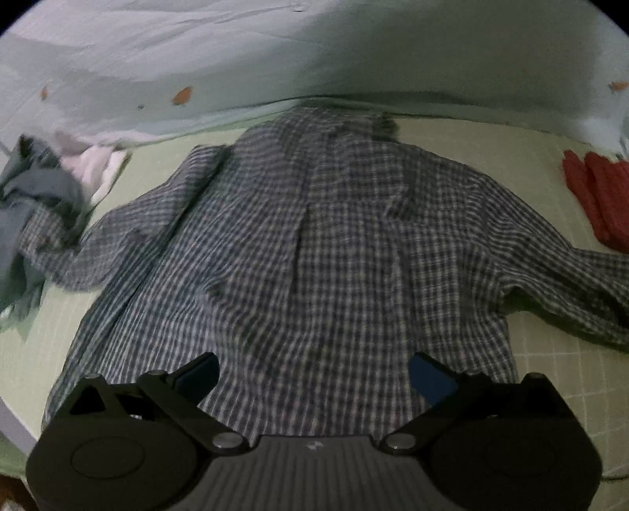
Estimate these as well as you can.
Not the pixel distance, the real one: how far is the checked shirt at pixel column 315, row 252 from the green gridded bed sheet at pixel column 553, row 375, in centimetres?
28.8

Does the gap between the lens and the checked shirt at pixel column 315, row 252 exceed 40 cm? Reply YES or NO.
NO

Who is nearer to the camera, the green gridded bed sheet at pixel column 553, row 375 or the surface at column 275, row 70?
green gridded bed sheet at pixel column 553, row 375

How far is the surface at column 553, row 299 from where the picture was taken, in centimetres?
22.7

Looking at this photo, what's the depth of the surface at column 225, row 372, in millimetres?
260

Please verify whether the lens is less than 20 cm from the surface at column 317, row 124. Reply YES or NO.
NO

